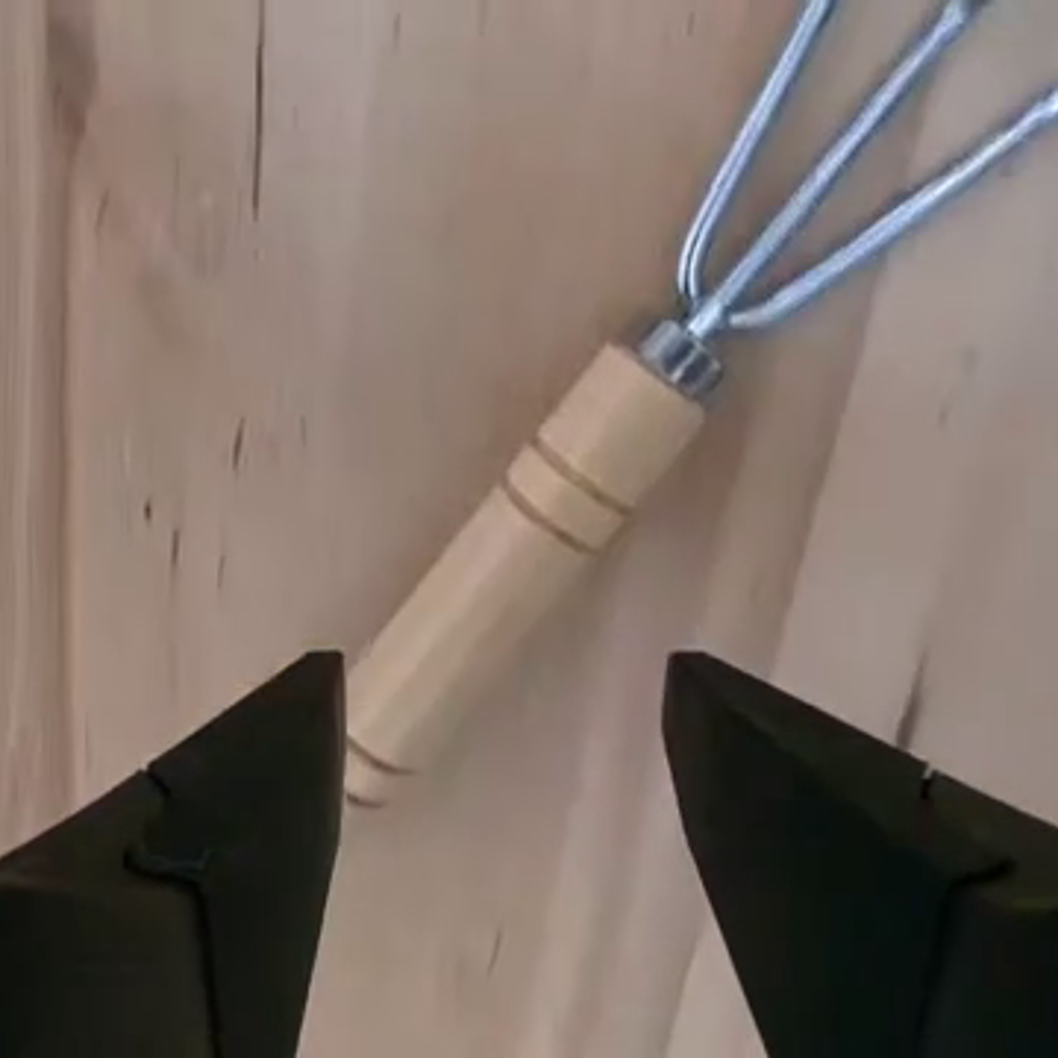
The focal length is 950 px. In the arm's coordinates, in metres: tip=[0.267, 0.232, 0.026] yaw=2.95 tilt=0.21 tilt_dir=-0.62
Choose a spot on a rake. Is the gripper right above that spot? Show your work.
Rake: at (565, 515)
Spot straight below the gripper: (533, 623)
Gap right in the picture ≈ 0.004 m
Gap up in the picture ≈ 0.016 m
Picture right, in the arm's axes = (cos(yaw), sin(yaw)) = (cos(2.95), sin(2.95)) = (-0.982, 0.190)
Picture up, in the arm's axes = (-sin(yaw), cos(yaw)) = (-0.190, -0.982)
Move = gap right · picture right + gap up · picture up = 0.004 · (-0.982, 0.190) + 0.016 · (-0.190, -0.982) = (-0.007, -0.015) m
Target = tip + move = (0.267, 0.232) + (-0.007, -0.015) = (0.260, 0.217) m
Length of the move = √((-0.007)² + (-0.015)²) = 0.017 m
Lined up (within 0.02 m)? 0.017 < 0.02, so yes
